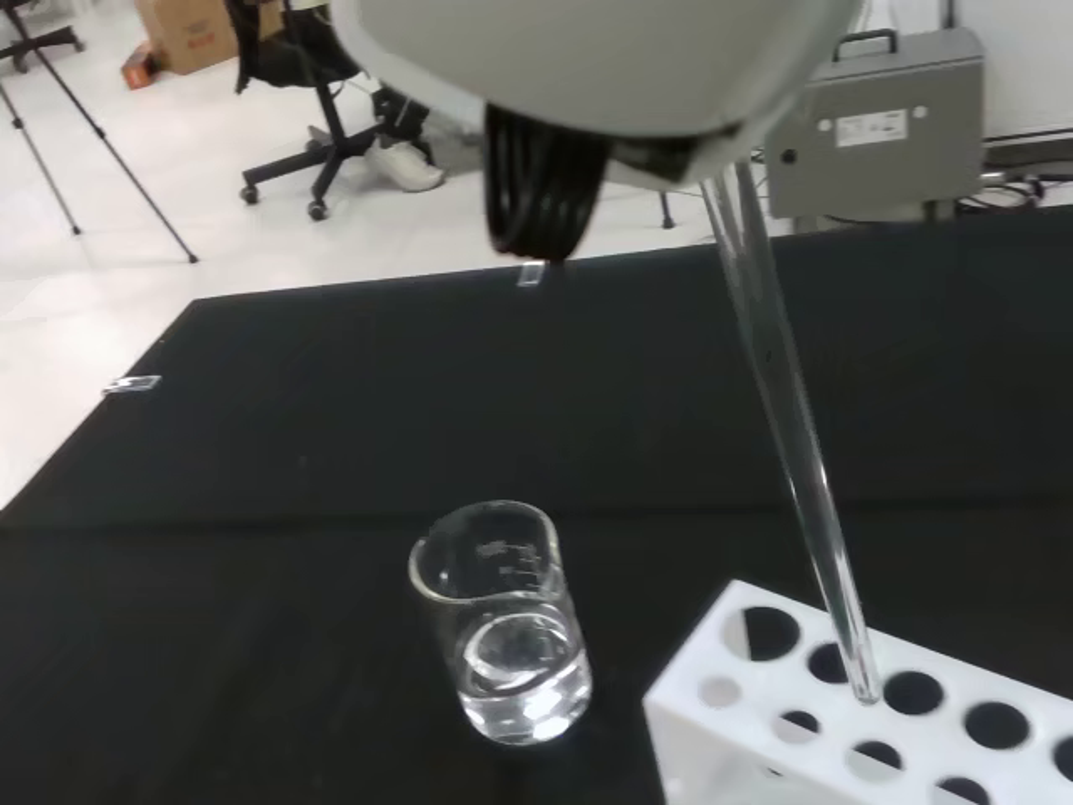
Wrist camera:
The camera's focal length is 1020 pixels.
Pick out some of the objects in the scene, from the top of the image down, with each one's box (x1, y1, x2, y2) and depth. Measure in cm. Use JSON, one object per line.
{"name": "black office chair", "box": [225, 0, 379, 221], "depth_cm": 298.9}
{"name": "gray metal box", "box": [765, 29, 984, 218], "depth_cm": 233.0}
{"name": "cardboard box", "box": [121, 42, 159, 91], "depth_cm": 476.8}
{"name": "clear glass beaker", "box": [409, 501, 592, 745], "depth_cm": 50.3}
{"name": "white test tube rack", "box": [644, 582, 1073, 805], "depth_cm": 37.6}

